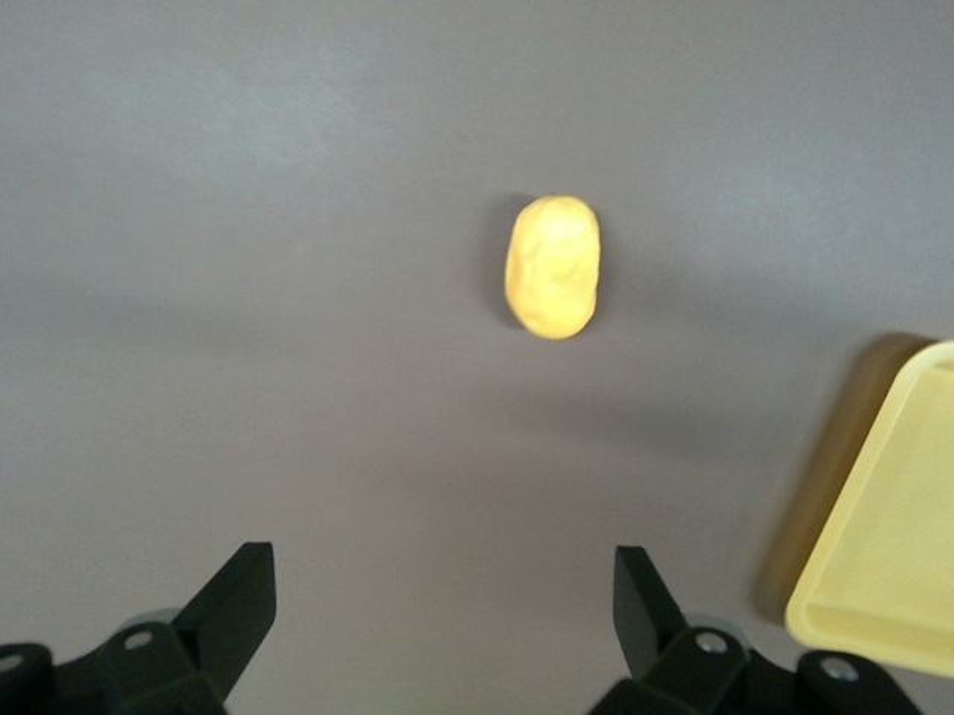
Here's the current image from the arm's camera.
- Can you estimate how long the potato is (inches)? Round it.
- 4 in
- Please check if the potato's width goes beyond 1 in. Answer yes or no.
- Yes
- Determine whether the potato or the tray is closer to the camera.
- The potato
